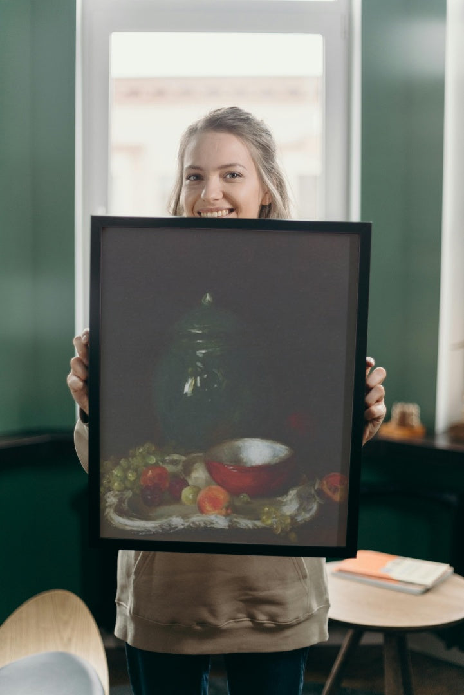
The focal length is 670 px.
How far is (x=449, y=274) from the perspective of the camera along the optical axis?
2.49 meters

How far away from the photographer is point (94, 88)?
2.50m

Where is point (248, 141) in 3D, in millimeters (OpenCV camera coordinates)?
(27, -346, 1131)

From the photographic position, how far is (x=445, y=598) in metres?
1.74

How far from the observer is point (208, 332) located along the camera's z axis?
92cm

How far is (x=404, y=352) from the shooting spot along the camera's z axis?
2.57 meters

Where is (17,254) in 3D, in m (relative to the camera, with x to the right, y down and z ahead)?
(-0.77, -0.33, 2.43)

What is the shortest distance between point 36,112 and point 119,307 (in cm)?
180

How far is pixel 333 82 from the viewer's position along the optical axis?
8.23 feet

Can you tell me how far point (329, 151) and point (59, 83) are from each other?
102 cm

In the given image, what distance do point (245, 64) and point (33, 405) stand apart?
1.50 m

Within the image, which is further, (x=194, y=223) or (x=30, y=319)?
(x=30, y=319)

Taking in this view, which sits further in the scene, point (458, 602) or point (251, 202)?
point (458, 602)

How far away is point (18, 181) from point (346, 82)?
126 cm

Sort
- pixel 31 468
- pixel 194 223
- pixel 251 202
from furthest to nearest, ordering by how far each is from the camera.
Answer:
pixel 31 468, pixel 251 202, pixel 194 223

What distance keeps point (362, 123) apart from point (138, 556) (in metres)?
1.92

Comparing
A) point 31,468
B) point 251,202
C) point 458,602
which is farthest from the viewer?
point 31,468

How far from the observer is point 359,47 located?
245 centimetres

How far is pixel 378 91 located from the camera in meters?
2.47

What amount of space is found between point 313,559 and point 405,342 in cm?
160

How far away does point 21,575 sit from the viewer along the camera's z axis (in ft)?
7.89

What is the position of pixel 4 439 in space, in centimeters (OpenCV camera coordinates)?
(-78, 32, 232)
